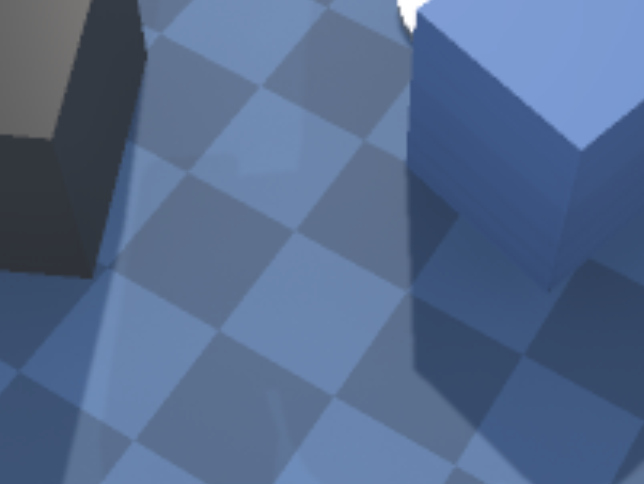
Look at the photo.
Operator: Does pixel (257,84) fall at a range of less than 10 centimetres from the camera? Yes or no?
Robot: no
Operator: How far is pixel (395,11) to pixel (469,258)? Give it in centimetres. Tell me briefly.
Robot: Estimated: 4.7 centimetres.
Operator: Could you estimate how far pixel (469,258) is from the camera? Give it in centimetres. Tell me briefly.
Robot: Looks like 21.0 centimetres.
